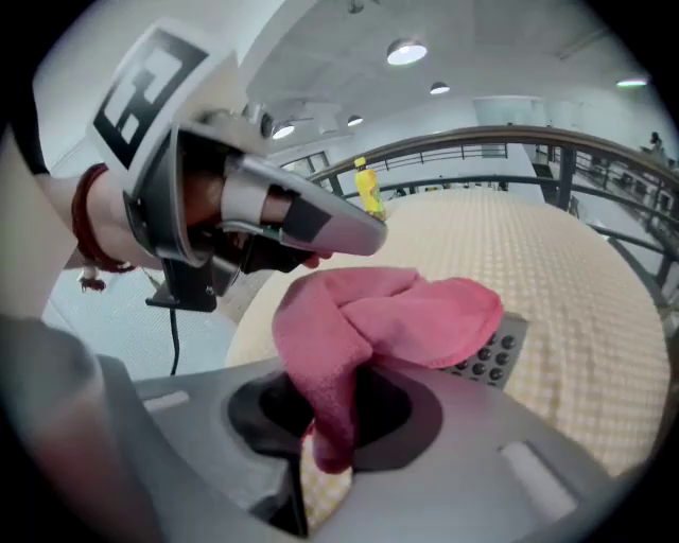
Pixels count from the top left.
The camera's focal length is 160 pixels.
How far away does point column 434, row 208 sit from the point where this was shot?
I'd estimate 46.4 centimeters.

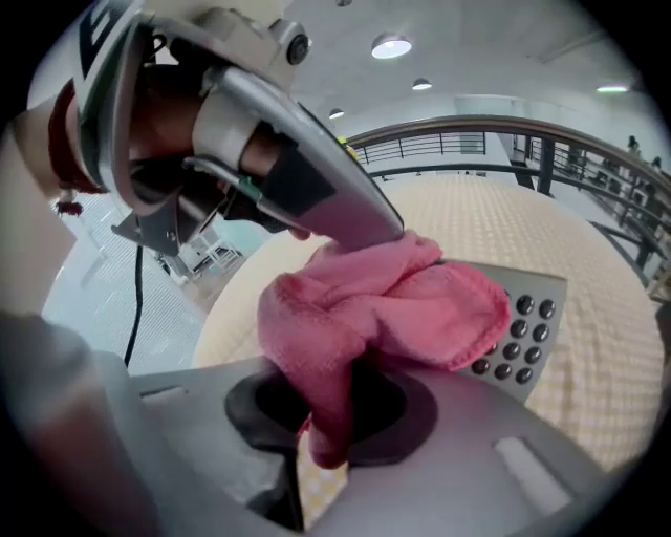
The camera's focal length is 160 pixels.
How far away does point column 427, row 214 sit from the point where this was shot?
I'd estimate 31.9 centimeters.

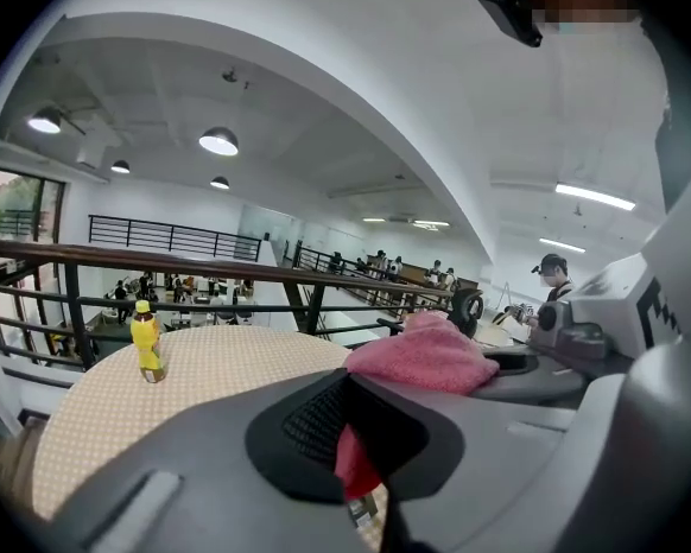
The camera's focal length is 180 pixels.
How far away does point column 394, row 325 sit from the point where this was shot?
I'd estimate 131.4 centimeters.

